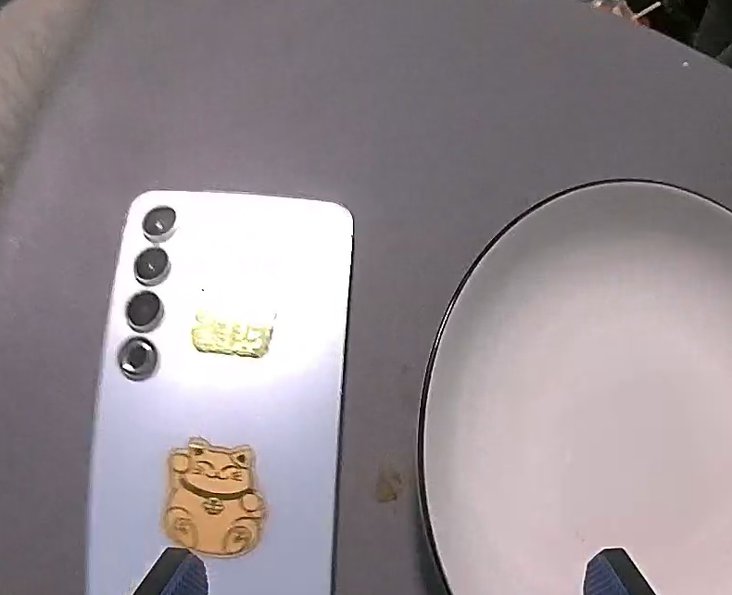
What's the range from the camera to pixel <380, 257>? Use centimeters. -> Around 17.5 centimeters.
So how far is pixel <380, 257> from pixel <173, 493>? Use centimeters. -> Around 9.2 centimeters, point to point.
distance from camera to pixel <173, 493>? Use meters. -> Estimated at 0.140 meters.
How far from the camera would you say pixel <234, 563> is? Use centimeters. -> Depth: 13.6 centimeters.
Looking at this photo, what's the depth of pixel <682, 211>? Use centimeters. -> Looks like 16.5 centimeters.
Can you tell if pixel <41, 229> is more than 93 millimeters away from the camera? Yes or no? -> yes
